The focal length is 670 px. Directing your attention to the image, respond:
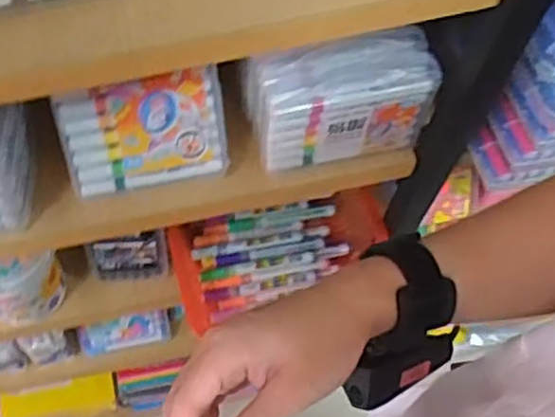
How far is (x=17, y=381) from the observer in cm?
103.0

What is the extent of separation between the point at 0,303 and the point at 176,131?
1.005 feet

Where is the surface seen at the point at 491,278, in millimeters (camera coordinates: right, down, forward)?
(118, 40, 398)

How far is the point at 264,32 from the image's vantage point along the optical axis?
48.2 cm

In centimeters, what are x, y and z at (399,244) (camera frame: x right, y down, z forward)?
(6.8, 2.2, 39.8)

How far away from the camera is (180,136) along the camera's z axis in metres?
0.64

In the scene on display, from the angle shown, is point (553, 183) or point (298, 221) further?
point (298, 221)

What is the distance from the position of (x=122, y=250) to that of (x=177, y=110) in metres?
0.25

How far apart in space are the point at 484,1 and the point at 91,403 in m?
0.99

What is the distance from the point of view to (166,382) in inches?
47.53

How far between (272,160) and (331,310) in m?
0.32

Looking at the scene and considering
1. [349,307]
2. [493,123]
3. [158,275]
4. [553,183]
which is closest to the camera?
[349,307]

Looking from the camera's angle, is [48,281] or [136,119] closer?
[136,119]

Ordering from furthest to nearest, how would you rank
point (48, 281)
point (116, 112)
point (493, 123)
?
point (48, 281)
point (493, 123)
point (116, 112)

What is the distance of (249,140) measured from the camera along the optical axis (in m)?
0.70

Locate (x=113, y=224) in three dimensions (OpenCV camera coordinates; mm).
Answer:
(-166, 15, 666)

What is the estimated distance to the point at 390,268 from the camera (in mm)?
382

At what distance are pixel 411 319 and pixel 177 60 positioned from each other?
0.785 ft

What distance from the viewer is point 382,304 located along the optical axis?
37.4 cm

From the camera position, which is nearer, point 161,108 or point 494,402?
point 494,402

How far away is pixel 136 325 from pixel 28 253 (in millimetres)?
375

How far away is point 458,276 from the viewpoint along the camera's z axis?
393mm

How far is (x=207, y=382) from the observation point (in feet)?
1.09
